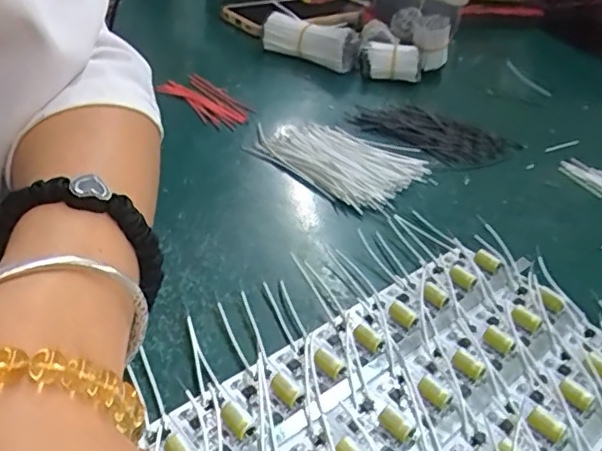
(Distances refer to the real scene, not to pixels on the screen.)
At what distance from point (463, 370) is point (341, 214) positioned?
5.02 inches

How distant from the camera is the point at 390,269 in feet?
0.944

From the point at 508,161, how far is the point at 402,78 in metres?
0.168

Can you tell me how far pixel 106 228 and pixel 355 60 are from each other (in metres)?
0.414

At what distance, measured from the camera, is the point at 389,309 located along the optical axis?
25.6 cm

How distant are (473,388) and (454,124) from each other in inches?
10.14

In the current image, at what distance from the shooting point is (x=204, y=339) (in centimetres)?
23.4

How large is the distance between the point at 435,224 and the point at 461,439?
14.0 cm

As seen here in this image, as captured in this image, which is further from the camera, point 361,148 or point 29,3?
point 361,148

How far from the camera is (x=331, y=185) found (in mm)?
345

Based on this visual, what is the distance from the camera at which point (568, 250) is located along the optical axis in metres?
0.327

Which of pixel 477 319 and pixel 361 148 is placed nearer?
pixel 477 319

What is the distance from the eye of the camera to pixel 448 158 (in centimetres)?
40.3

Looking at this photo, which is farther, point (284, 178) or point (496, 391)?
point (284, 178)

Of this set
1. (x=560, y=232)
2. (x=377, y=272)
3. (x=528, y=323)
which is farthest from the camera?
(x=560, y=232)

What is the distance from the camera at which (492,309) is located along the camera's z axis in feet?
0.872

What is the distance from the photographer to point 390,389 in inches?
8.73

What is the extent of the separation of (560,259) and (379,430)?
0.187 meters

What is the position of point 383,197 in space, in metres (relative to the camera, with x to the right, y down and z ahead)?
(0.051, -0.017, 0.342)

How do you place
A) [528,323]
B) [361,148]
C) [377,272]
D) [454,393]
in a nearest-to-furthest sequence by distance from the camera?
[454,393] < [528,323] < [377,272] < [361,148]

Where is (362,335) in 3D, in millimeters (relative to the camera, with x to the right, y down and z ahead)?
(26, 47, 237)

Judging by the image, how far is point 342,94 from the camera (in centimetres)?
48.9

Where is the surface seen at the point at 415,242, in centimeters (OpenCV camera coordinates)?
(6.3, 0.9, 30.7)
